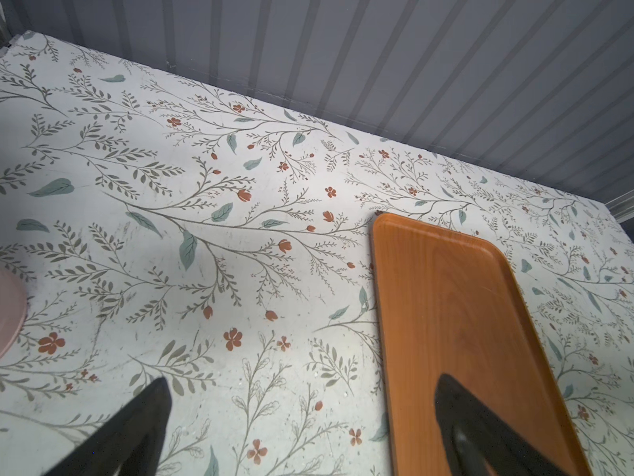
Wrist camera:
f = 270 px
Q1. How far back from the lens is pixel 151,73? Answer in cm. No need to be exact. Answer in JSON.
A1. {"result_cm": 34}

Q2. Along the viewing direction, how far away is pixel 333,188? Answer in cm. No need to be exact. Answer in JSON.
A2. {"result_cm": 36}

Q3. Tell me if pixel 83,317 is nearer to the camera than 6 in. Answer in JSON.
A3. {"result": false}

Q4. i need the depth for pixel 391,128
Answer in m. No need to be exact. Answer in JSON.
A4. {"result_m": 0.47}

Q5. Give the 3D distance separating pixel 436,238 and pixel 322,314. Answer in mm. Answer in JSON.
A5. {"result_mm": 209}

